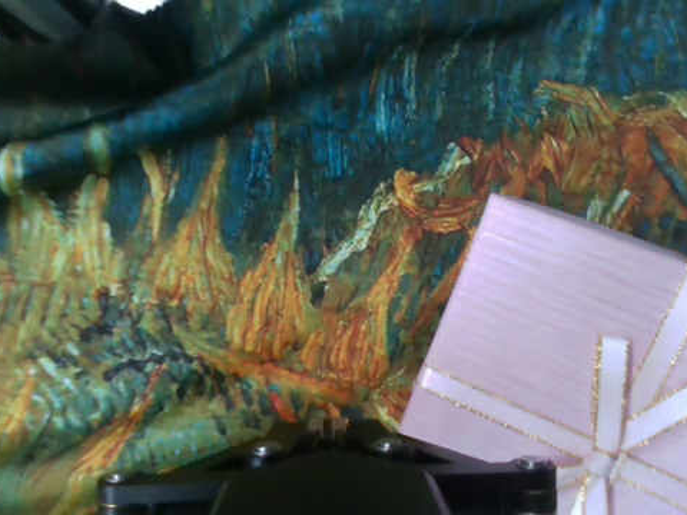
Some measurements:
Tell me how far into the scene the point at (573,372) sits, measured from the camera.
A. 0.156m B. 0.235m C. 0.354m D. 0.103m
B.
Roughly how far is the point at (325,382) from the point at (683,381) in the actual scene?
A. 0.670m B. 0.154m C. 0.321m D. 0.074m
B.
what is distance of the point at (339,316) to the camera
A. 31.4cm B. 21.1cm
A.
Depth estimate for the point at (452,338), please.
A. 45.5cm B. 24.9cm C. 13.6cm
B.
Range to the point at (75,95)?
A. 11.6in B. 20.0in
A.
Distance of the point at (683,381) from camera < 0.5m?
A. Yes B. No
A.
